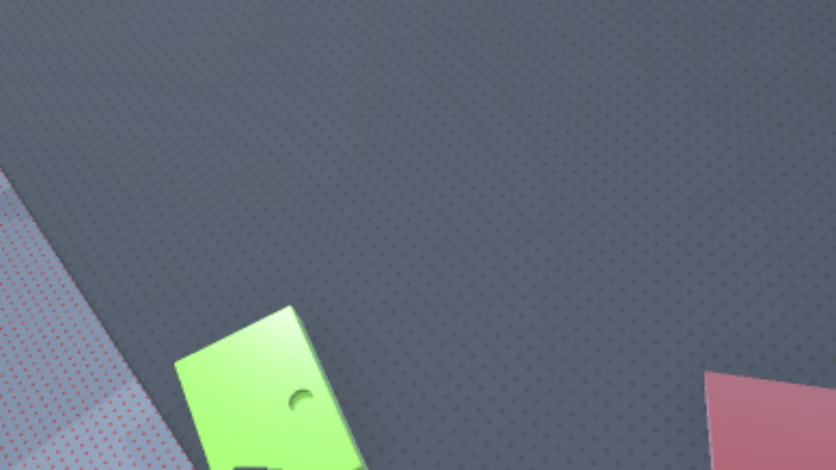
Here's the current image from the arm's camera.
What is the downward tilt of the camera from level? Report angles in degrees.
57°
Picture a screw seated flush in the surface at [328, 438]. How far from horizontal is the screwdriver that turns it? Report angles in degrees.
90°
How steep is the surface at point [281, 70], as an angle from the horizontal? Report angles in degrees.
0°
